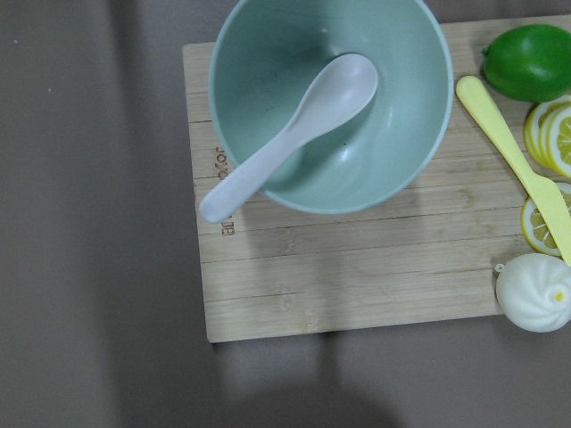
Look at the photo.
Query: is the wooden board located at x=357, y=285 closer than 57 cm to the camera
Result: yes
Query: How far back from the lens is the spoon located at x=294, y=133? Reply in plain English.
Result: Depth: 24.3 cm.
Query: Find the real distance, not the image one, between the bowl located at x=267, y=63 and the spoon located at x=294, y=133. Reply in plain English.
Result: Roughly 5.2 cm in a straight line.
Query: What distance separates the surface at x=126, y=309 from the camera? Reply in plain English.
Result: Roughly 33.6 cm.
